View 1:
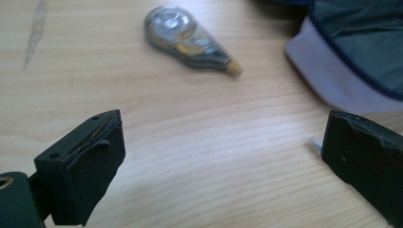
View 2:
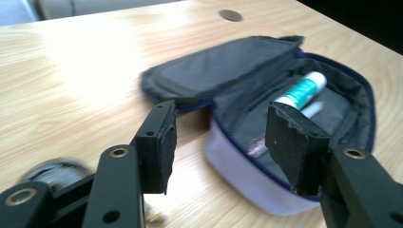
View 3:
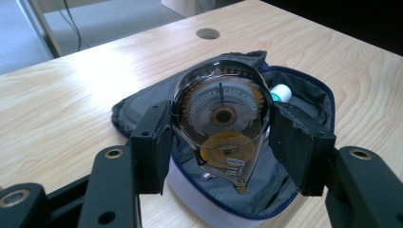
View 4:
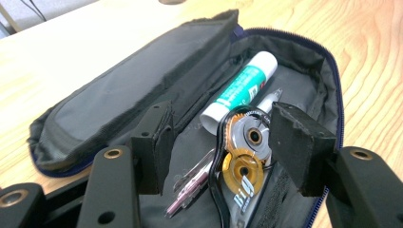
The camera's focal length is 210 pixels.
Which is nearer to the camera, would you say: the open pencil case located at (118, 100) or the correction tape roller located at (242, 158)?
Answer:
The closer one is the correction tape roller.
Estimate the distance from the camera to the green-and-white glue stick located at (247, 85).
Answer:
Around 17.9 cm.
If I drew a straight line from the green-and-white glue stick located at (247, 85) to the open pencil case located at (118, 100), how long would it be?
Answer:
Approximately 10.6 cm.
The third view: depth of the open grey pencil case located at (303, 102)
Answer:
Its depth is about 28.2 cm.
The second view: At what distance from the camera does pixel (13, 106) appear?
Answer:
That's 19.3 cm.
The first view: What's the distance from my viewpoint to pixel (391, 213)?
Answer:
About 6.1 cm.
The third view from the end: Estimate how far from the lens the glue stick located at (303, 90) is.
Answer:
I'd say 23.6 cm.
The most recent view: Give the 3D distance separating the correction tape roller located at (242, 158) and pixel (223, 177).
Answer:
Roughly 1.7 cm in a straight line.
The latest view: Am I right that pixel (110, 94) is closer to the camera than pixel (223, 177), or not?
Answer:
No
